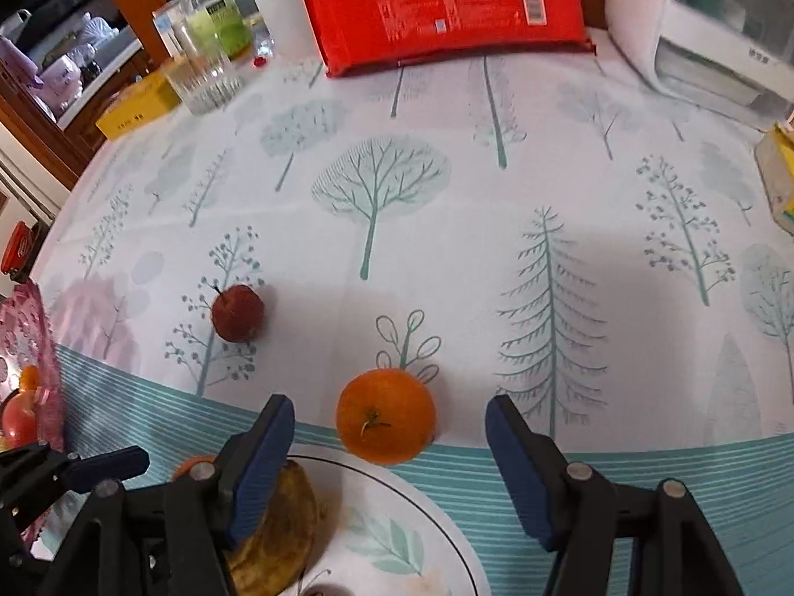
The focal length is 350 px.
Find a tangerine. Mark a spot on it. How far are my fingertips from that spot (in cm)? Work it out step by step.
Where the fingertips would meet: pixel (392, 404), depth ≈ 12.9 cm
Tangerine: pixel (386, 414), depth ≈ 13.9 cm
Forward = object depth − fingertip depth = 13.9 − 12.9 = 1.0 cm
Right of the fingertips ≈ -0.2 cm
Down from the fingertips ≈ 0.7 cm
Straight-line distance = √(forward² + right² + down²) = √(1.0² + (-0.2)² + 0.7²) = 1.2 cm
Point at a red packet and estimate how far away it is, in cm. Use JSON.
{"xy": [364, 4], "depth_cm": 23.5}
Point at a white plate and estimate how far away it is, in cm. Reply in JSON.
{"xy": [403, 581], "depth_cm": 13.8}
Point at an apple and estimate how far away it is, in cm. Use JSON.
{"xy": [238, 309], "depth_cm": 19.0}
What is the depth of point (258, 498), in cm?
7.8
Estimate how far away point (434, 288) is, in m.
0.20
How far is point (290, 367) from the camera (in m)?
0.20
